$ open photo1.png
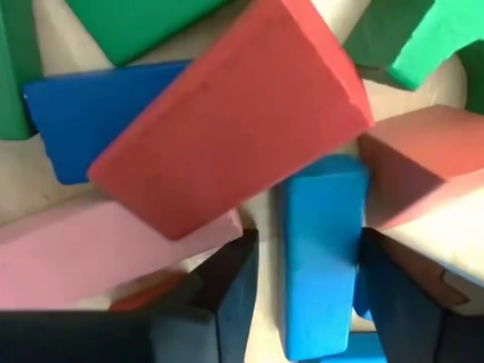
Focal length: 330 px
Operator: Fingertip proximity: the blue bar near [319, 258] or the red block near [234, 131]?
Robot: The blue bar.
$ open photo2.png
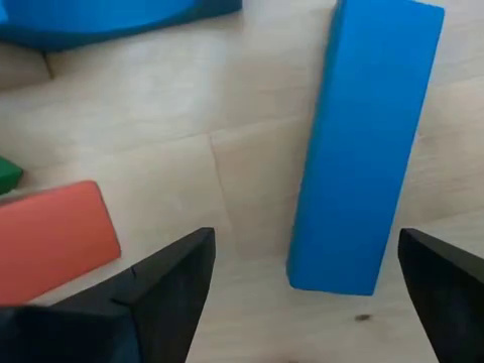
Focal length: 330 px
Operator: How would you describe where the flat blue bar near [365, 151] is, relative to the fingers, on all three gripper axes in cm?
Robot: Right 1.6 cm, then up 3.0 cm, then forward 0.0 cm.
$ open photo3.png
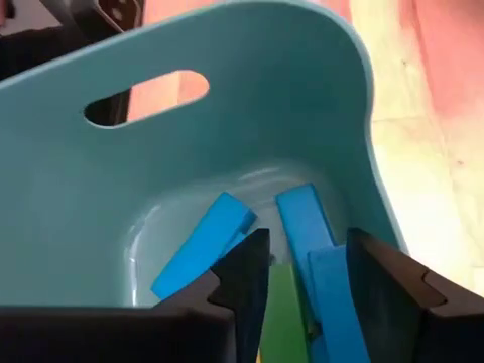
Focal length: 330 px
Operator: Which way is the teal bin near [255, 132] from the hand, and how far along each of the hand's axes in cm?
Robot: Left 2.2 cm, then up 1.8 cm, then forward 8.3 cm.
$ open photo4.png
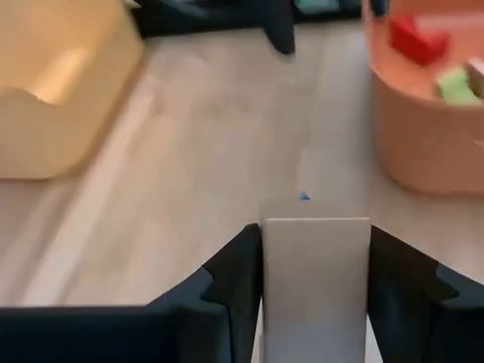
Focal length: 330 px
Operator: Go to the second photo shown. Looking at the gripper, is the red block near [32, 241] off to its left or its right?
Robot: Left.
